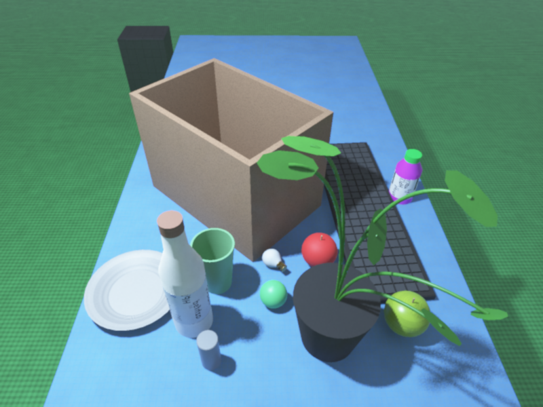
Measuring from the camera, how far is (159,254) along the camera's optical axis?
27.65 inches

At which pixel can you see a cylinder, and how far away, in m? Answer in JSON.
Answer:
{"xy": [209, 349], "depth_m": 0.531}

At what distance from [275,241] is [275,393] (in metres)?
0.270

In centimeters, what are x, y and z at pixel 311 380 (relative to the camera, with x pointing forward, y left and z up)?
(56.6, -5.7, -25.2)

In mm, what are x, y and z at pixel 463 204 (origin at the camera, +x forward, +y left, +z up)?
(329, -159, -1)

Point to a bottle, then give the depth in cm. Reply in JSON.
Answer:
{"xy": [406, 176], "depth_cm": 77.7}

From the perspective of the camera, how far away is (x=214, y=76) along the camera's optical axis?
0.825 metres

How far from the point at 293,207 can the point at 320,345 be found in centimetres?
26.8

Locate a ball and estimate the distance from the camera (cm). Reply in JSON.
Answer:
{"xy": [273, 294], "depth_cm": 62.0}

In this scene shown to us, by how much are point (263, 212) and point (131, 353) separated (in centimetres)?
29.2

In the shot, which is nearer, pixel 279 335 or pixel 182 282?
pixel 182 282

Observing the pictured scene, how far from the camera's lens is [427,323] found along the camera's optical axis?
0.584 m

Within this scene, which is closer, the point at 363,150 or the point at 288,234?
the point at 288,234

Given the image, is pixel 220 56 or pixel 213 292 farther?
pixel 220 56

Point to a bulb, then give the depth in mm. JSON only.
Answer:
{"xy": [273, 260], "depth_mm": 687}

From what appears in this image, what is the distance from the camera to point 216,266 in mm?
601

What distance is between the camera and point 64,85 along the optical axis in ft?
8.426

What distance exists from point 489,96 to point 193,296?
102.83 inches

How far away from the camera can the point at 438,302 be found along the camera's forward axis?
66.1 cm

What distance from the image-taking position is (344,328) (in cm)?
50.8

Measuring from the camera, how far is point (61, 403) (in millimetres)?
540
